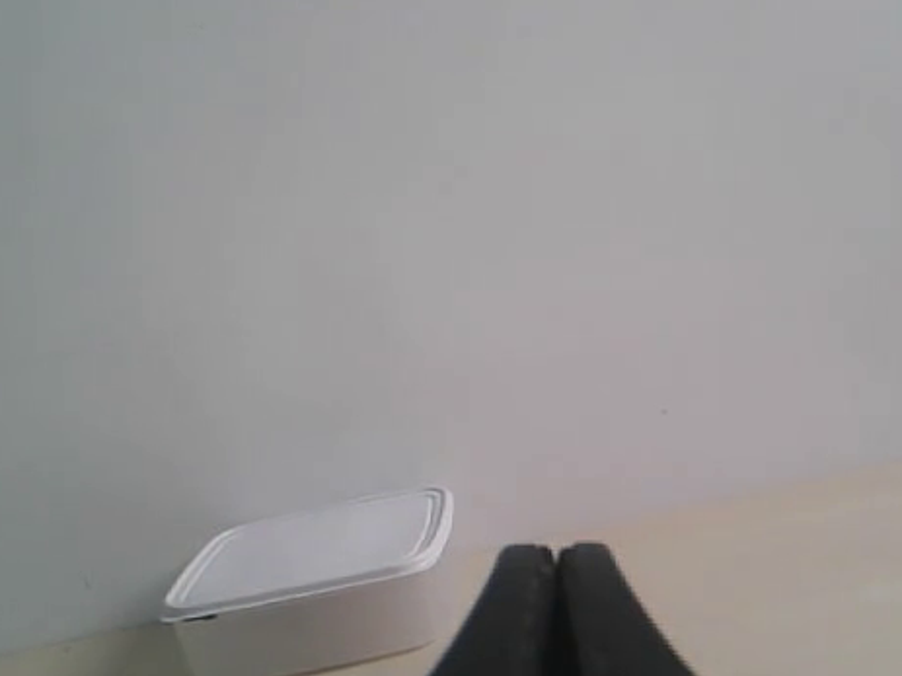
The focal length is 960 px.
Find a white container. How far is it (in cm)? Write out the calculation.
Pixel: (314, 610)
Opposite edges: (163, 623), (440, 564)
Size in pixels = √((440 − 163)² + (623 − 564)²) = 283 px
True size ≈ 18.6 cm
Depth = focal length × true size / size in pixels = 960 × 18.6 / 283 = 63.1 cm
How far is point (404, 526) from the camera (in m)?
0.676
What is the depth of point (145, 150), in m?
0.656
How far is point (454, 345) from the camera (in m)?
0.707
